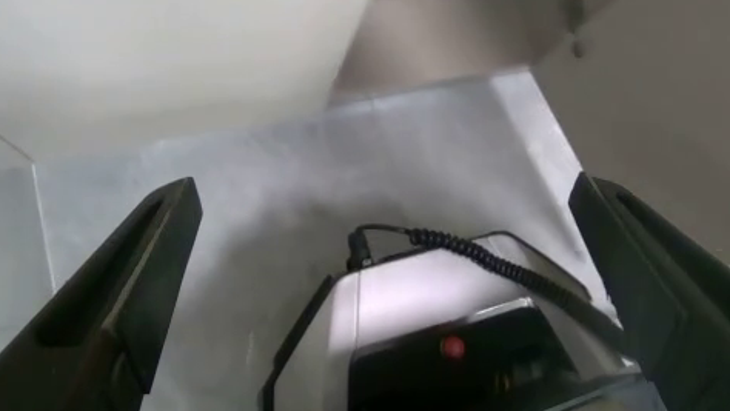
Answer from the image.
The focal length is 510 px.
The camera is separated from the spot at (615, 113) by 0.769 m.
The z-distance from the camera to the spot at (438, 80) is 0.850 m.
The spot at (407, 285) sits 0.634 m from the camera.
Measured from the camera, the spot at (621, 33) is 0.709 m away.
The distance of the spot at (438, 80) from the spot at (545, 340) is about 0.445 m.
